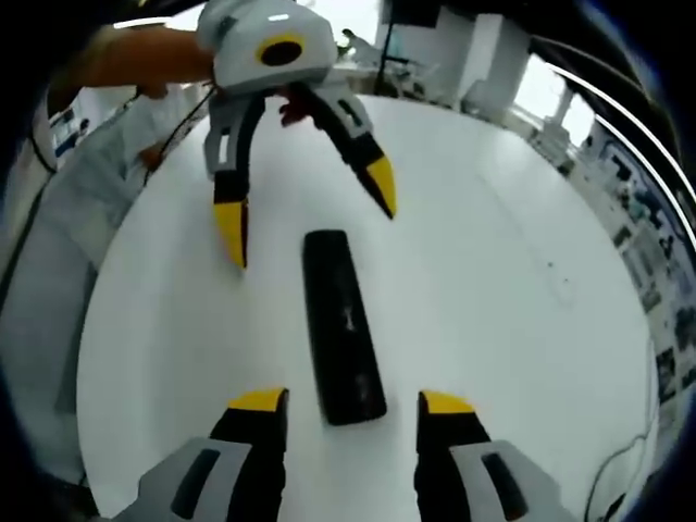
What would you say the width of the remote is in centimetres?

4.2 cm

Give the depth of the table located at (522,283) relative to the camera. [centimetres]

20.7 cm

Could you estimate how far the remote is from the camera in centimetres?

15.5 cm

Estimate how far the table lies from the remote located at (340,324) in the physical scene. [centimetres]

21.0 cm

